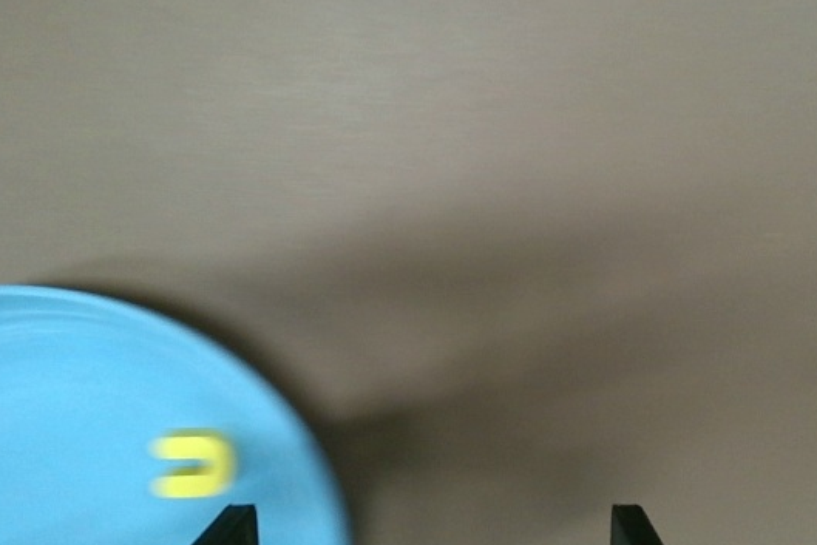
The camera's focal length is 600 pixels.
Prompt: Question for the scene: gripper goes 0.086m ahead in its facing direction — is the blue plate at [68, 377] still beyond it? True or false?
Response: False

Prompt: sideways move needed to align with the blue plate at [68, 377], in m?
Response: 0.128 to the left

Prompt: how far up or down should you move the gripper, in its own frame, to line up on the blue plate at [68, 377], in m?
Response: 0.029 up

